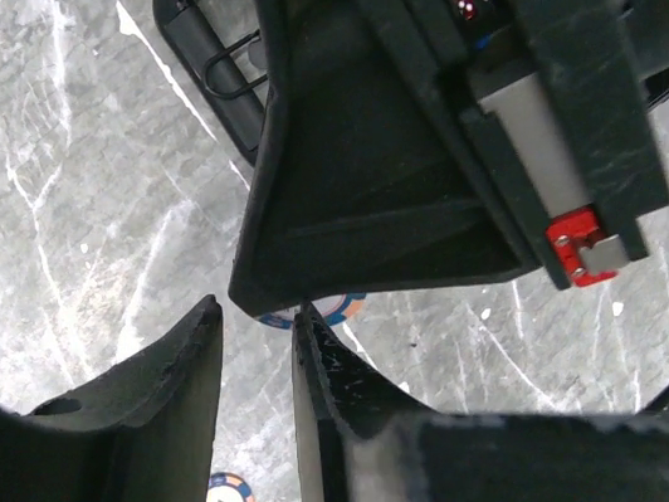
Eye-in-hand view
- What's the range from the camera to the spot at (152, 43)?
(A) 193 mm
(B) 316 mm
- (B) 316 mm
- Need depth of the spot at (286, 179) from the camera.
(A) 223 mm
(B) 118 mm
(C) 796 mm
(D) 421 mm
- (B) 118 mm
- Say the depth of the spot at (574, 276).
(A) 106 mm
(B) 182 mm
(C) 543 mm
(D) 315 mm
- (A) 106 mm
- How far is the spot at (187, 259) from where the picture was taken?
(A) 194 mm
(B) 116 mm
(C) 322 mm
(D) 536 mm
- (C) 322 mm
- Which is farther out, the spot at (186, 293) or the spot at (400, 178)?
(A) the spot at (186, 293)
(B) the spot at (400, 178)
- (A) the spot at (186, 293)
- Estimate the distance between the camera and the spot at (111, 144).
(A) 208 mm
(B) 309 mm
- (B) 309 mm
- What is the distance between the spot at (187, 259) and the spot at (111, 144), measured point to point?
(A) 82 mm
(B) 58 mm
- (A) 82 mm
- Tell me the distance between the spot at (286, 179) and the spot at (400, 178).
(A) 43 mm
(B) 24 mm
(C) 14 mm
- (B) 24 mm
